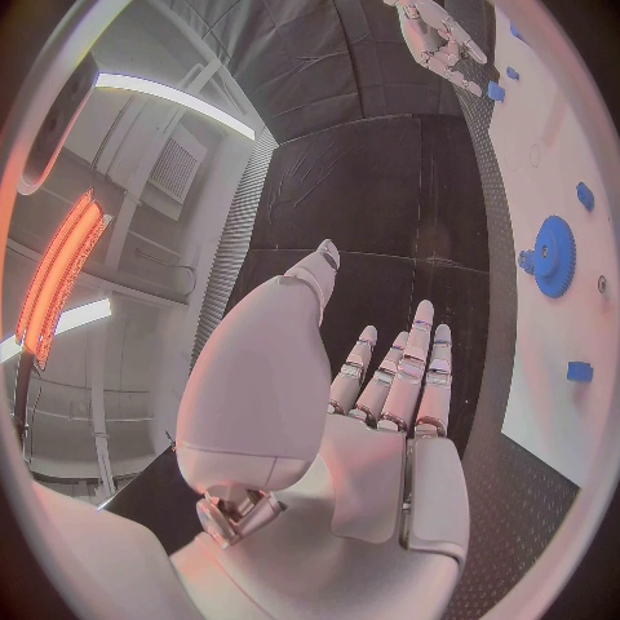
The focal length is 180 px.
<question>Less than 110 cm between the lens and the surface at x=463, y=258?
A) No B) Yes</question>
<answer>B)</answer>
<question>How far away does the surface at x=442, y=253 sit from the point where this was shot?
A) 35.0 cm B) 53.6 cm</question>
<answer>B)</answer>
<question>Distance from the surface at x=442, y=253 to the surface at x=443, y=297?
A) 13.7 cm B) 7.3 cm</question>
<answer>A)</answer>
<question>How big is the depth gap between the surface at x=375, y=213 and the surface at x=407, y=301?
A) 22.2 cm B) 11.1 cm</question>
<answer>B)</answer>
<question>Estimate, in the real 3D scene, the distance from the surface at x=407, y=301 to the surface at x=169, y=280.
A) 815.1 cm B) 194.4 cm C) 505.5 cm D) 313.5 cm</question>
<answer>B)</answer>
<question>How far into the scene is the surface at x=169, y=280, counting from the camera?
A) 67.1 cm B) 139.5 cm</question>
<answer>B)</answer>
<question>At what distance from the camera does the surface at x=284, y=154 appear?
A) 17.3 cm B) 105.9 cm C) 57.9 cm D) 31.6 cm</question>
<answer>B)</answer>
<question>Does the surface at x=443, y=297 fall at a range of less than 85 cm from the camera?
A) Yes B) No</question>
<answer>A)</answer>
